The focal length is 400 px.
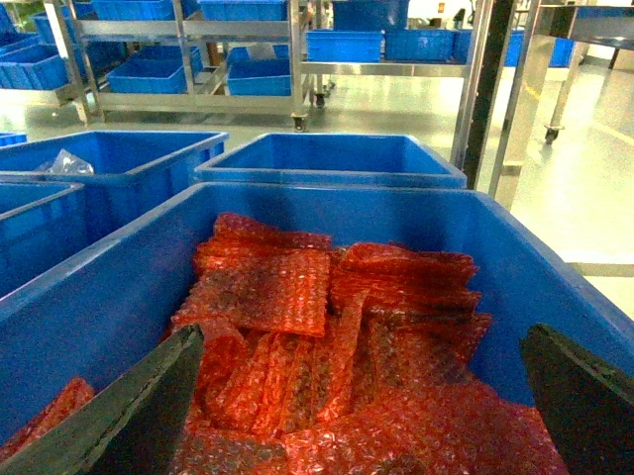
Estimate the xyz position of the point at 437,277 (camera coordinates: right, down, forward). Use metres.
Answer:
(0.114, 0.032, 0.397)

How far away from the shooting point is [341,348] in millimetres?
305

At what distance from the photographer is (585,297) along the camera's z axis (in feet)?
0.77

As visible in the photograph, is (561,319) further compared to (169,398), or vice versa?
(561,319)

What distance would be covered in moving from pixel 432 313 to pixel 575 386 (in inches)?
11.94

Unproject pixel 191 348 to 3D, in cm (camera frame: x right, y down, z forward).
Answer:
(-3.0, 2.4, 9.2)

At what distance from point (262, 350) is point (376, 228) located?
0.24m

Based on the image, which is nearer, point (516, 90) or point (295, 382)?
point (295, 382)

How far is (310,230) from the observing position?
493mm

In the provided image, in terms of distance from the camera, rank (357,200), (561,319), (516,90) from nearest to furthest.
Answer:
(561,319)
(357,200)
(516,90)

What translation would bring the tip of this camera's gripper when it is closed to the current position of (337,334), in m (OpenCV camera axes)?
(0.003, 0.050, 0.226)

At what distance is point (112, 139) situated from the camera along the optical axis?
961 millimetres

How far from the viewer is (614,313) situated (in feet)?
0.71

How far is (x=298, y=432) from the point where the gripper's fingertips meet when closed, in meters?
0.16

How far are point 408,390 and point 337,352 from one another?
6.7 cm

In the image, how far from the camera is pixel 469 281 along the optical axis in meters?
0.42

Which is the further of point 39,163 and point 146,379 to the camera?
point 39,163

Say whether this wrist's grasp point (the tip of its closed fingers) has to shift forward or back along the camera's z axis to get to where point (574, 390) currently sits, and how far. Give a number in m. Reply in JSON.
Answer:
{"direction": "back", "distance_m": 0.019}

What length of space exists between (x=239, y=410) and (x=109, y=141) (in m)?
0.93

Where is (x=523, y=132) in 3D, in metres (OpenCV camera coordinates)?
(0.350, -0.200, 0.688)

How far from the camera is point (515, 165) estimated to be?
717 millimetres

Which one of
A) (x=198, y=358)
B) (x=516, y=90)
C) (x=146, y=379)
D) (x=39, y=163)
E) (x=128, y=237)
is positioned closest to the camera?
(x=146, y=379)

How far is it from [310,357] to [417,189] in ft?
0.84

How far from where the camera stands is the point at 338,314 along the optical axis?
1.209 feet

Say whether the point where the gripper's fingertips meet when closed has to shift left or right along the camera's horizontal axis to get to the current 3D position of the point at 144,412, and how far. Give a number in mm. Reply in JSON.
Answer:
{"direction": "left", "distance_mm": 42}

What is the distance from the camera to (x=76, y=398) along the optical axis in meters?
0.24

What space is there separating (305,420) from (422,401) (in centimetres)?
7.4
